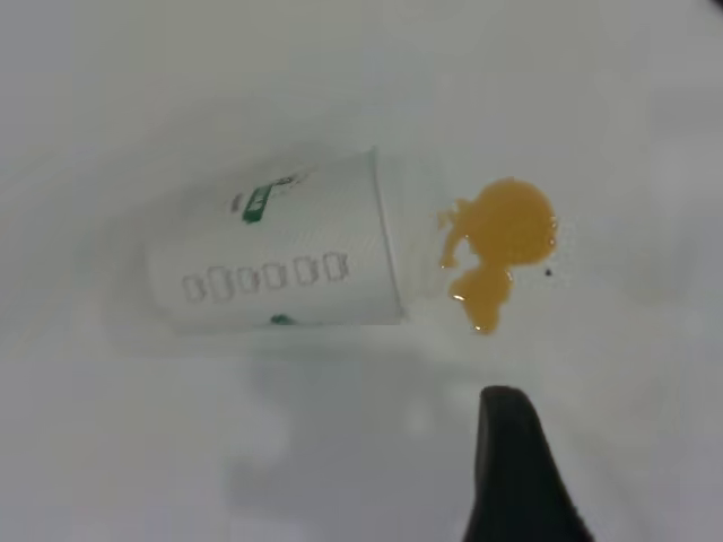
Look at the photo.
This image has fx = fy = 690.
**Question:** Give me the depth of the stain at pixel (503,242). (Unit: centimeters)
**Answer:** 41.1

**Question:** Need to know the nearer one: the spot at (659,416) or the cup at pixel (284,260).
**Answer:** cup at pixel (284,260)

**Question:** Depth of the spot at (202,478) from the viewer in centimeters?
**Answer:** 38.0

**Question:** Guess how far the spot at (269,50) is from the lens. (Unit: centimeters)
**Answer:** 42.8

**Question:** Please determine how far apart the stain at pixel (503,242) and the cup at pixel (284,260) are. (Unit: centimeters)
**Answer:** 15.1

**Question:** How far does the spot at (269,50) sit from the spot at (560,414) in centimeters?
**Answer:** 27.9

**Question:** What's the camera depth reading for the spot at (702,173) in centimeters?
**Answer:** 42.3

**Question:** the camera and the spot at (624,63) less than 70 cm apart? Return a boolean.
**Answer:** True

